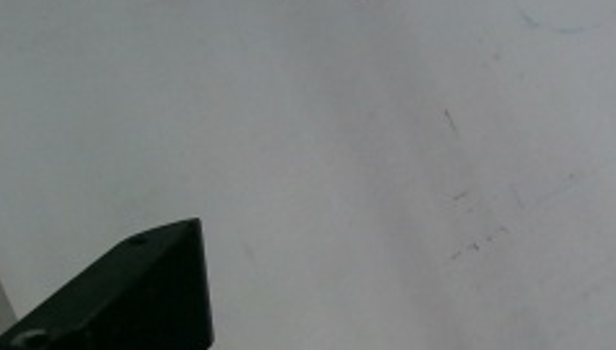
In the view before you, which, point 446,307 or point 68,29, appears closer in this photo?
point 446,307

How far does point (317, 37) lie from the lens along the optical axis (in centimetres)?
30.8

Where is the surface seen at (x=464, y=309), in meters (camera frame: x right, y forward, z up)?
(0.081, 0.279, -0.069)

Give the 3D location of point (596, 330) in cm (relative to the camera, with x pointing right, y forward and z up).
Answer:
(15.1, 27.1, -8.1)

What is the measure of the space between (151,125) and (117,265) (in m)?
0.231

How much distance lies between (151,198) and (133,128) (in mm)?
37

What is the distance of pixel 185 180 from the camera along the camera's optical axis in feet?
0.987

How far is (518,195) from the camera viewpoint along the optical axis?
0.938 feet

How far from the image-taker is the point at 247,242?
11.54 inches

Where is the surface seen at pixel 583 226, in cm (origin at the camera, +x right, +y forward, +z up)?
(14.7, 28.0, -2.7)

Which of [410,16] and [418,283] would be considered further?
[410,16]

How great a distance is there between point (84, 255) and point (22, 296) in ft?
0.114

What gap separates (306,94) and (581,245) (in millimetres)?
166

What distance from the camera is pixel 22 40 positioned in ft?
1.047

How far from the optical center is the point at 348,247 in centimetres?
28.9

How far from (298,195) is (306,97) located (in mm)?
52

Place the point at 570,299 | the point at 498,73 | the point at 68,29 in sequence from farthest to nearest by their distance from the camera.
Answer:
the point at 68,29
the point at 498,73
the point at 570,299

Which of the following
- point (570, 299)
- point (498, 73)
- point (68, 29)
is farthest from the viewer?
point (68, 29)

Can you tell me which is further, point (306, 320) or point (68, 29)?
point (68, 29)

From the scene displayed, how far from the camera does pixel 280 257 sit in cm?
29.1

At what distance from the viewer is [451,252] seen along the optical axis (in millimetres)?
284

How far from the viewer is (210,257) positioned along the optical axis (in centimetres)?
29.3
